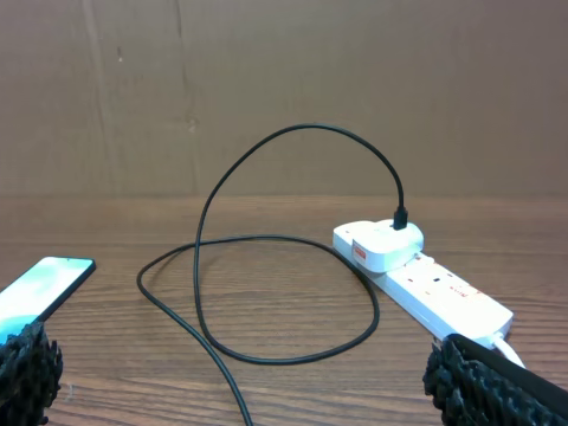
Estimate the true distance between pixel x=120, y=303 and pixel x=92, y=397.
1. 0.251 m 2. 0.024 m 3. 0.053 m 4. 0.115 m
4.
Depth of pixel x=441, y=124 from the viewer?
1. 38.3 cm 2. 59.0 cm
2.
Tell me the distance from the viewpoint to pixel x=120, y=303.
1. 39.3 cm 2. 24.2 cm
1.
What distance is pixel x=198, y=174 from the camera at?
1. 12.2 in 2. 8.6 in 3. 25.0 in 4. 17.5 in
3.
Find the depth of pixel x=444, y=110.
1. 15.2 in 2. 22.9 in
2.
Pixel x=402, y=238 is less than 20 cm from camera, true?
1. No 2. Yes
1.
